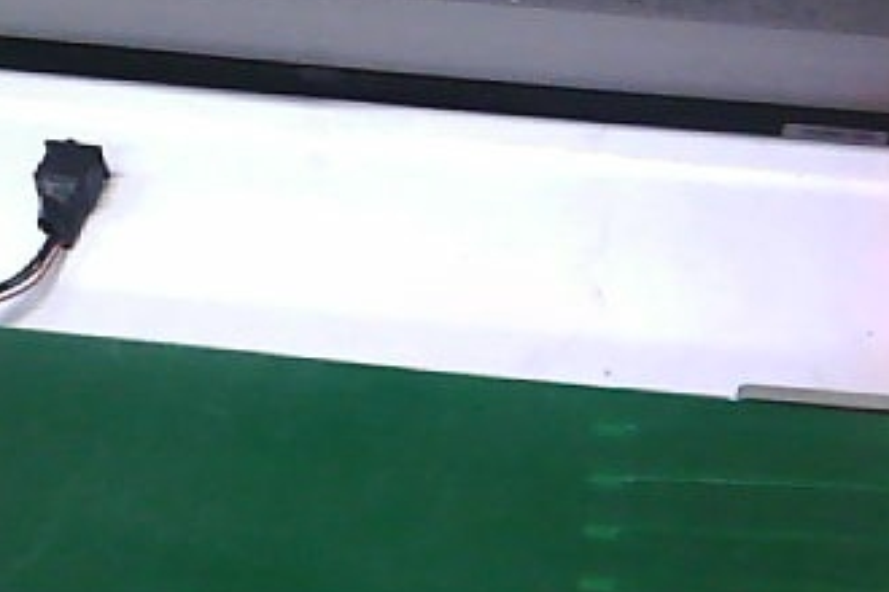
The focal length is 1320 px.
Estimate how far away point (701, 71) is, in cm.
48.0
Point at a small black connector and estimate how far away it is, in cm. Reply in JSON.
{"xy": [71, 176], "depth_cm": 47.1}
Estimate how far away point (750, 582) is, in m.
0.31
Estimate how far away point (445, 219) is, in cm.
47.3
